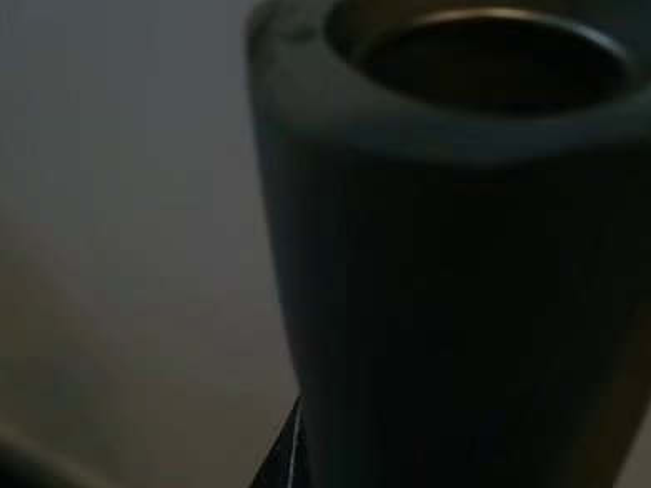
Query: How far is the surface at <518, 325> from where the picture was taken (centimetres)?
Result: approximately 5.4 cm
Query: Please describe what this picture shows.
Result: The picture is a dim, blurry close-up of a dark, tapering cylindrical object with a round opening in its top, set against a plain greyish background.
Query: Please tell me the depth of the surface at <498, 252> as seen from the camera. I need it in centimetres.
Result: approximately 6.0 cm
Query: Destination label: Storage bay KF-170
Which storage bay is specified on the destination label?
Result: The destination label specifies storage bay KF-170.
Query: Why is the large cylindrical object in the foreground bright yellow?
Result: The large cylindrical object is not bright yellow; it appears dark, nearly black.
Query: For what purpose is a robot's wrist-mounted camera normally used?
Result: It is normally used to give the robot a close view of the objects it is handling.
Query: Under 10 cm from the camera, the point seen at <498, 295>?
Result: yep
